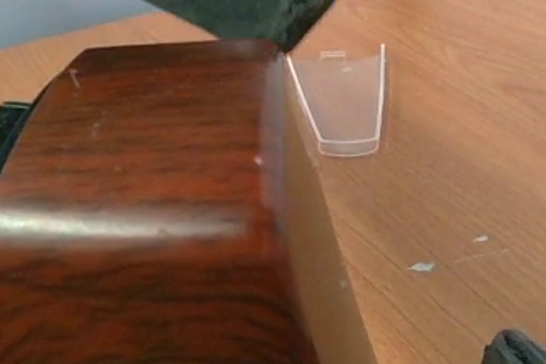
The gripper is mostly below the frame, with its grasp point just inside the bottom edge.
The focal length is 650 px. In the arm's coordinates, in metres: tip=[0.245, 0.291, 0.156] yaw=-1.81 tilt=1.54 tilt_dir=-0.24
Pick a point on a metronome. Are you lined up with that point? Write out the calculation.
Metronome: at (140, 281)
Where the gripper would land if lowered straight down: (264, 349)
Offset right in the image ≈ -0.009 m
Offset up in the image ≈ -0.026 m, ignoring height (the point only appears above the landing spot because of the viewpoint)
Image right, in the arm's axes = (cos(yaw), sin(yaw)) = (cos(-1.81), sin(-1.81)) = (-0.237, -0.972)
Image up, in the arm's axes = (-sin(yaw), cos(yaw)) = (0.972, -0.237)
Move = offset right * image right + offset up * image up = -0.009 * (-0.237, -0.972) + (-0.026) * (0.972, -0.237) = (-0.023, 0.015) m
Target = tip + move = (0.245, 0.291) + (-0.023, 0.015) = (0.222, 0.306) m
Length of the move = sqrt((-0.023)^2 + 0.015^2) = 0.027 m
Lined up (within 0.02 m)? 0.027 >= 0.02, so no
